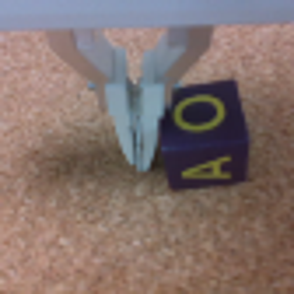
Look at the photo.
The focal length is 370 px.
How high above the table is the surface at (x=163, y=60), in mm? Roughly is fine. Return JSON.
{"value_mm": 23}

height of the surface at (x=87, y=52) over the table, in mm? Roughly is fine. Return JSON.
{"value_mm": 39}

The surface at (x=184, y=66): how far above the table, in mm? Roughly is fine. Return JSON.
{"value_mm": 23}

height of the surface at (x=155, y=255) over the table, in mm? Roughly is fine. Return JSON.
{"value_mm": 0}

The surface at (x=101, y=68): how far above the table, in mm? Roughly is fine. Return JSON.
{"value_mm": 29}

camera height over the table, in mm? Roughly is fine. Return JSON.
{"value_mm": 156}

